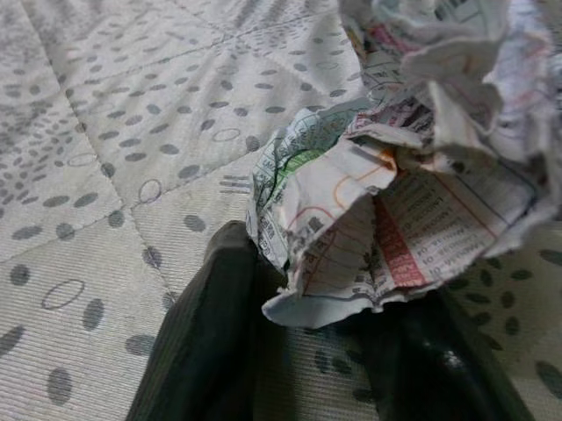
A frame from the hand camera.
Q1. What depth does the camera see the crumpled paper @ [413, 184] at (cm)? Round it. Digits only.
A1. 7

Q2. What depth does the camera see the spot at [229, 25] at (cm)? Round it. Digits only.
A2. 23

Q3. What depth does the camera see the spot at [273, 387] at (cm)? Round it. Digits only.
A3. 8

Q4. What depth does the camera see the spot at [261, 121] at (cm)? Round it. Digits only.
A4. 15

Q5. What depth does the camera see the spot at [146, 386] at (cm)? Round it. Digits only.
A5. 6

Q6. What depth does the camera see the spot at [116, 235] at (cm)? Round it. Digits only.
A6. 11

